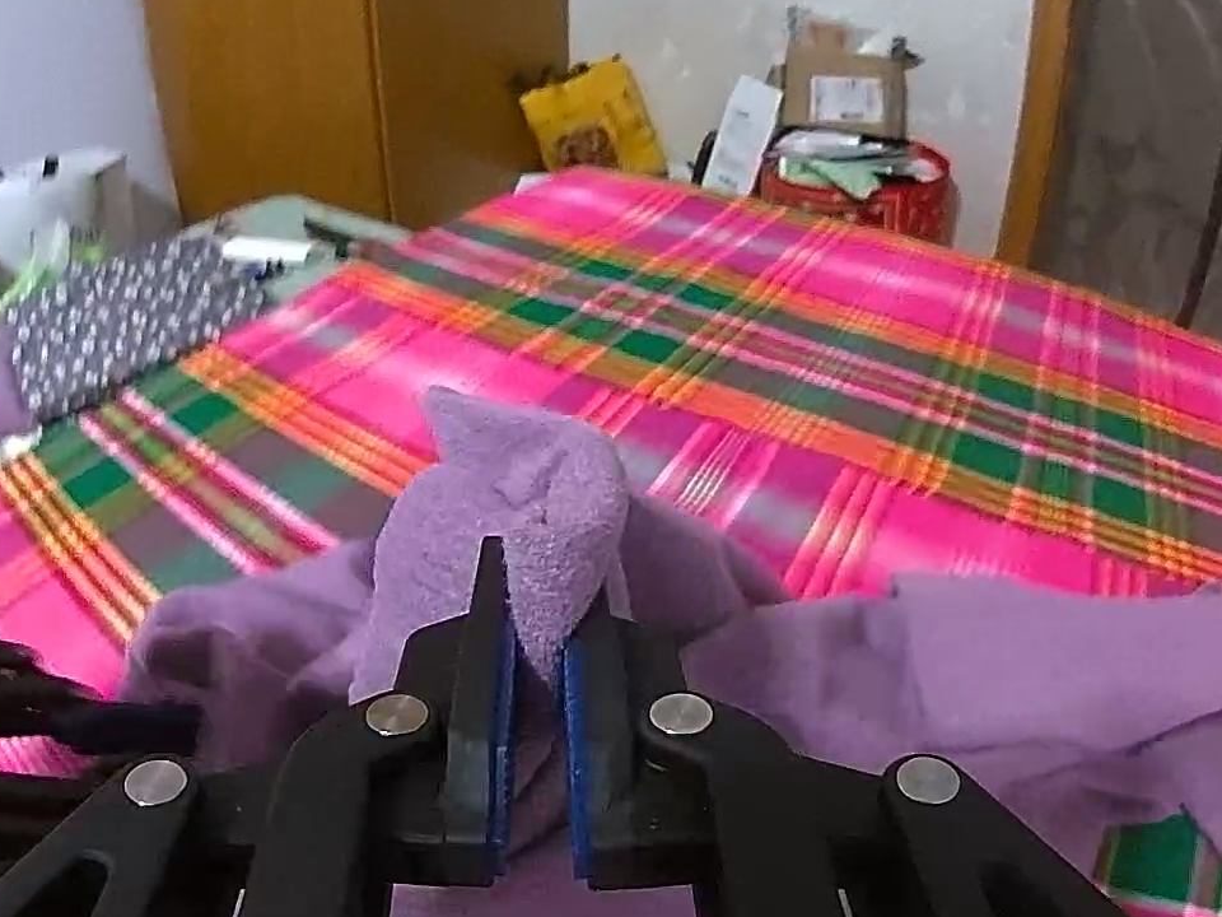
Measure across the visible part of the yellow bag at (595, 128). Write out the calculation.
Actual span ~ 23.5 cm
Edges: (540, 150), (645, 109)
Span in pixels = sqrt((645 - 540)**2 + (150 - 109)**2) = 113 px
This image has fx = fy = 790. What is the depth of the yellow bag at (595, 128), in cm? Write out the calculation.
Depth = focal length * actual span / span in pixels = 790 * 23.5 / 113 = 164.3 cm
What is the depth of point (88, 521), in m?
0.337
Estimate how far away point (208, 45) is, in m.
1.315
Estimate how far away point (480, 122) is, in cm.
149.2
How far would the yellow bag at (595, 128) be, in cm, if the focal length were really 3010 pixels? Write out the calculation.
Depth = focal length * actual span / span in pixels = 3010 * 23.5 / 113 = 626.0 cm
